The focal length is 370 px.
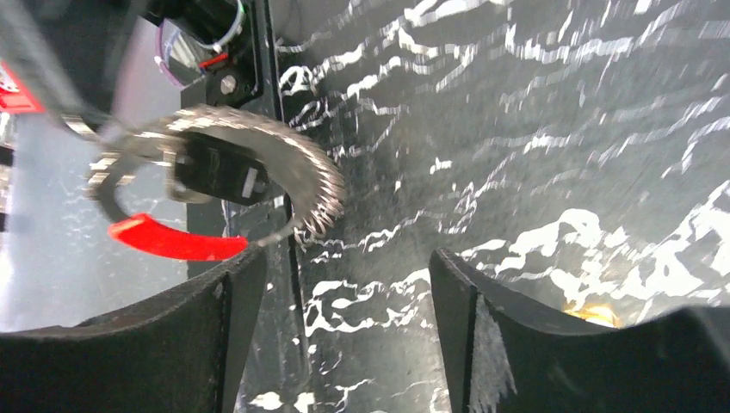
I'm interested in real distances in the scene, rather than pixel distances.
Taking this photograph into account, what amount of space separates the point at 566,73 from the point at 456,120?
77 millimetres

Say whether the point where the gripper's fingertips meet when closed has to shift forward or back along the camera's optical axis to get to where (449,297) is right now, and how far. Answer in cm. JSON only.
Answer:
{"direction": "back", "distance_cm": 2.8}

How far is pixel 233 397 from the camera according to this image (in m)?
0.116

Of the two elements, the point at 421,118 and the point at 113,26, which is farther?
the point at 421,118

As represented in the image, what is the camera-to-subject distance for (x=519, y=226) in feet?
0.791

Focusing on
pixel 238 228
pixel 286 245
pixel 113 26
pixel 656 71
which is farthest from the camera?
pixel 238 228

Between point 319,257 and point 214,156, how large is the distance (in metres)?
0.163

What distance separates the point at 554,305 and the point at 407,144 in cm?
15.0

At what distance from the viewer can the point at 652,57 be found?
8.98 inches

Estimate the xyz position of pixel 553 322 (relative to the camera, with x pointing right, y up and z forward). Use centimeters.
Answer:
(3.4, -2.0, 6.8)

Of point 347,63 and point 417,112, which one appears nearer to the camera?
point 417,112

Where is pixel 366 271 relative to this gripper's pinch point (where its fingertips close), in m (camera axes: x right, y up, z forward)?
(0.008, -0.028, 0.132)

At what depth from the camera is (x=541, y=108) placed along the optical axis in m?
0.251

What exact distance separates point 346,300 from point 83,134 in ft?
0.666

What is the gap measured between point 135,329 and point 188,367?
20 mm

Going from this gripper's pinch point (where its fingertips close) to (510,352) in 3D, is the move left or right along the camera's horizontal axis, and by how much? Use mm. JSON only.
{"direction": "right", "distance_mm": 36}

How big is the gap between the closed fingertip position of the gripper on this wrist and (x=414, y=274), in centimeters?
12.6

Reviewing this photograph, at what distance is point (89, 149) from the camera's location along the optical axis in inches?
19.34

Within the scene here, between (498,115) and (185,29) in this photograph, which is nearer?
(498,115)

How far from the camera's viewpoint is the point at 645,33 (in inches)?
9.16

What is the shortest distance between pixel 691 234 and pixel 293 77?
0.323 m

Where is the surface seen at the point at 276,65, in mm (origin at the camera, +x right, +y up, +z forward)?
(-88, 143, 368)

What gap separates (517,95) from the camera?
25.9cm

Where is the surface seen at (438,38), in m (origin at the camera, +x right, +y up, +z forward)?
(0.058, 0.137, 0.296)

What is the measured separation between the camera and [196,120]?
0.467 feet

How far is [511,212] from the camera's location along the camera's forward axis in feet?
0.804

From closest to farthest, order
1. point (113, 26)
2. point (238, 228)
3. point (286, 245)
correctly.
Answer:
point (113, 26), point (286, 245), point (238, 228)
